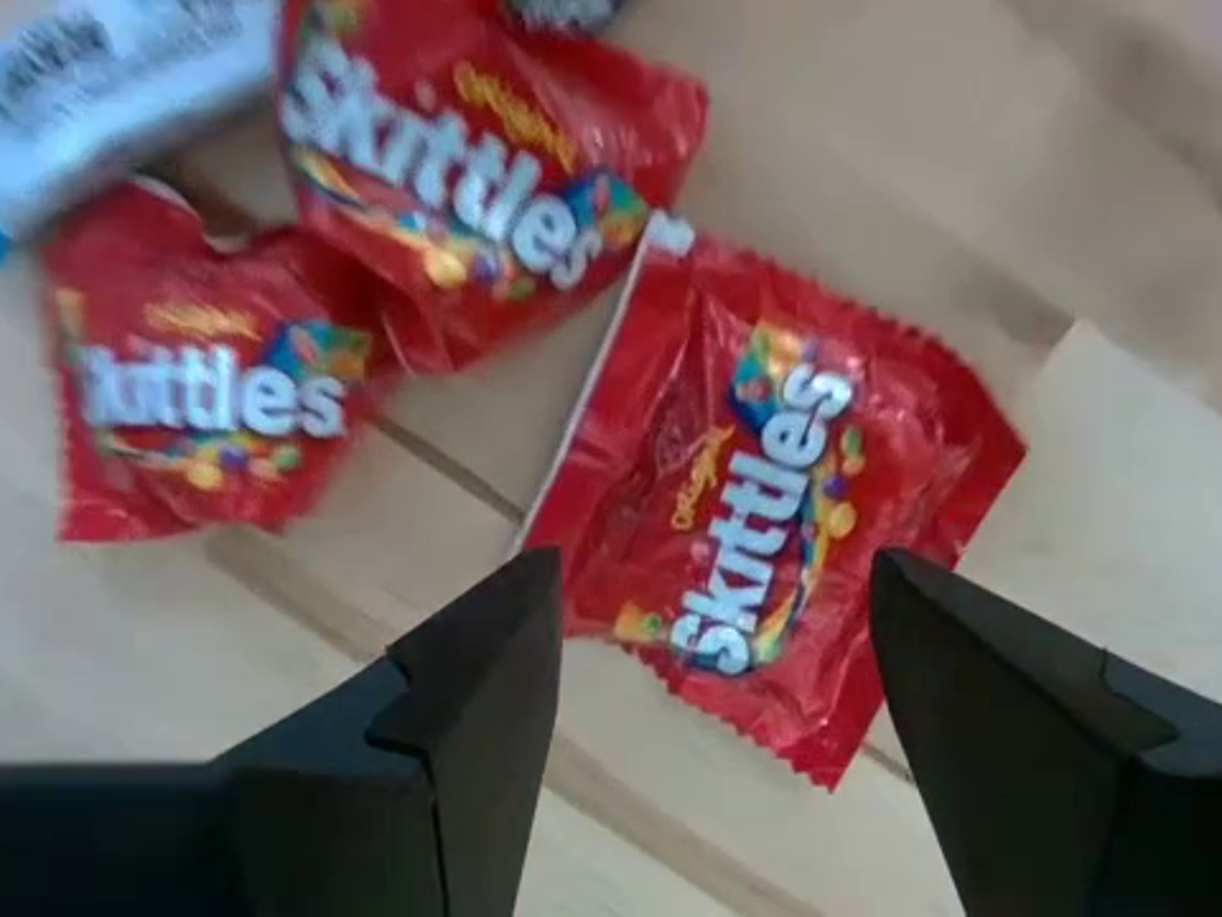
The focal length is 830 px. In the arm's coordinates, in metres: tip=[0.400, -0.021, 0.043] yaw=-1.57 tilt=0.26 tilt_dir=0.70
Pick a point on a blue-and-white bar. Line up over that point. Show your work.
Blue-and-white bar: pixel (90, 90)
Going straight down, the gripper lands at: (757, 526)
Error right in the picture ≈ -0.110 m
Error up in the picture ≈ 0.073 m
Picture right, in the arm's axes = (cos(yaw), sin(yaw)) = (cos(-1.57), sin(-1.57)) = (0.001, -1.000)
Picture up, in the arm's axes = (-sin(yaw), cos(yaw)) = (1.000, 0.001)
Move = error right * picture right + error up * picture up = -0.110 * (0.001, -1.000) + 0.073 * (1.000, 0.001) = (0.073, 0.110) m
New position = tip + move = (0.400, -0.021) + (0.073, 0.110) = (0.473, 0.089) m
Length of the move = sqrt(0.073^2 + 0.110^2) = 0.132 m
Already lined up (within 0.02 m)? 0.132 >= 0.02, so no
